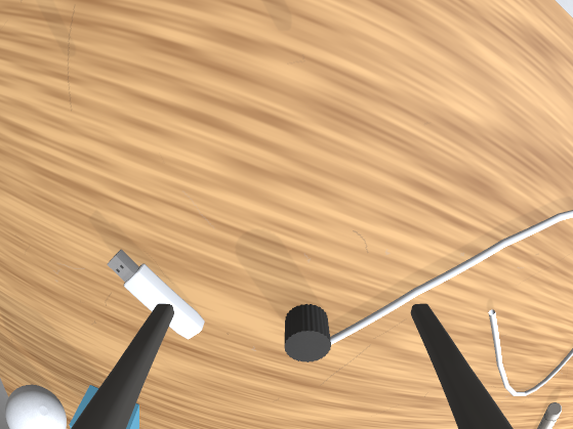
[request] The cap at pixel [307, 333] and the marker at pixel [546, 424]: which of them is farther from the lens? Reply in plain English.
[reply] The marker is farther.
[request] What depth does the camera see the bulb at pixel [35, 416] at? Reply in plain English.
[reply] Roughly 6 inches.
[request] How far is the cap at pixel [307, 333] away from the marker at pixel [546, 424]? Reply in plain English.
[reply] roughly 11 inches
